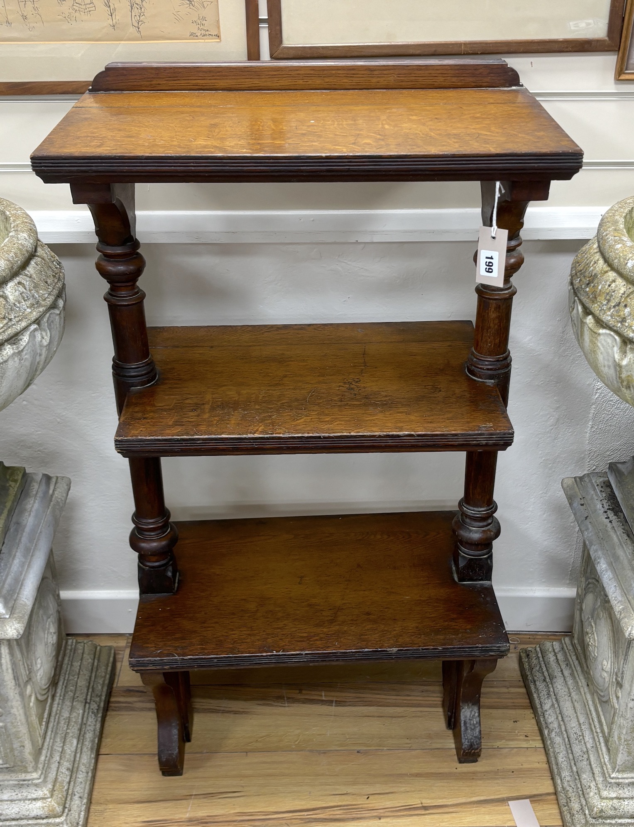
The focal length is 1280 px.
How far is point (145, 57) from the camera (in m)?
2.001
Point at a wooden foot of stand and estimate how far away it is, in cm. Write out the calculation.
Location: (171, 717)
Endpoints: (169, 672), (175, 775)
Apparent size = √((175 - 169)² + (775 - 672)²) = 103 px
Real size ≈ 18.0 cm
Depth = focal length × real size / apparent size = 1280 × 18.0 / 103 = 223.7 cm
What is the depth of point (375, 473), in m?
2.404
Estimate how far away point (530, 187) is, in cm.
176.6
